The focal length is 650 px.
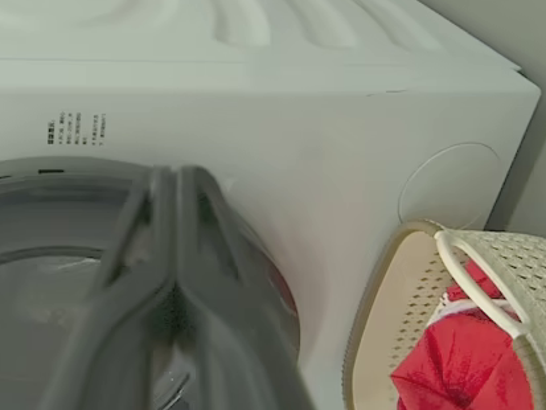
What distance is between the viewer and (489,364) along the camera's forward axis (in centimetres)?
51.4

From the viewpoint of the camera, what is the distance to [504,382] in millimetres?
501

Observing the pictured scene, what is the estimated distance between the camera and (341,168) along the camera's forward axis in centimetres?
58.0

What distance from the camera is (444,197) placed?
63.1 centimetres

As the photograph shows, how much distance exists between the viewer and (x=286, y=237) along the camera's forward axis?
60.1 centimetres

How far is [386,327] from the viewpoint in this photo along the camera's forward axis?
2.153 ft

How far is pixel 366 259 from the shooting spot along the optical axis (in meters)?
0.646

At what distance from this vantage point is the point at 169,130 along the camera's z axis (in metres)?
0.486
